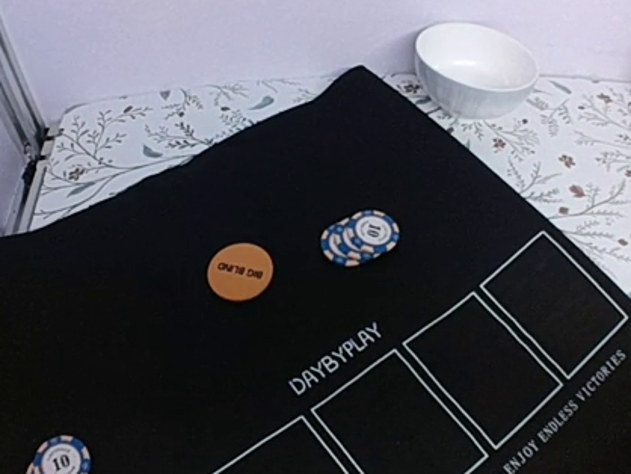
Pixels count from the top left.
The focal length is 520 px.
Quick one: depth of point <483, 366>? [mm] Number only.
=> 328
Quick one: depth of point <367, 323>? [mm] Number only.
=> 349
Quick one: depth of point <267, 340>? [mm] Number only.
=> 343
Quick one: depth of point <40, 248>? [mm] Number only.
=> 383
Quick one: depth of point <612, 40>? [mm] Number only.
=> 496
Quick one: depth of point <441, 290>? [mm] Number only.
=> 364
